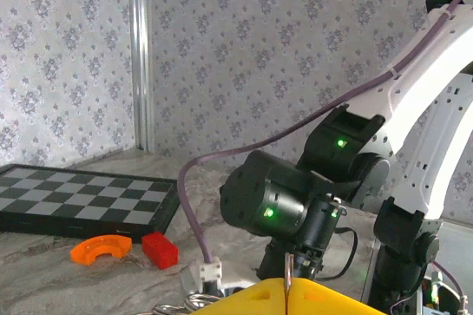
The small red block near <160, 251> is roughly 4 cm across.
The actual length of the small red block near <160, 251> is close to 7 cm.
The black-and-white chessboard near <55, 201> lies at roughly 59 cm from the camera.
